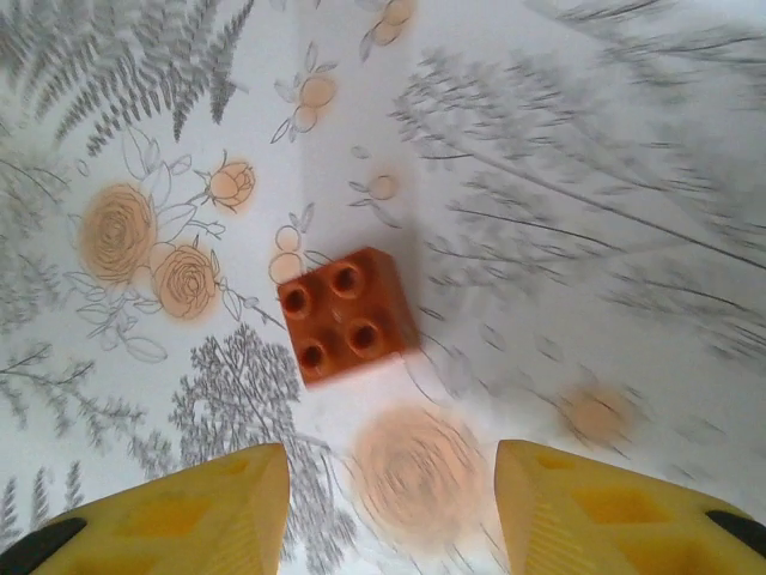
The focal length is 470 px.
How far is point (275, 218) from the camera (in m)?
0.161
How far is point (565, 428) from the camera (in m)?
0.125
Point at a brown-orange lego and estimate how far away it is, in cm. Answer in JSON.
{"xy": [347, 312], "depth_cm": 12.6}
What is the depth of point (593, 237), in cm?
12.6
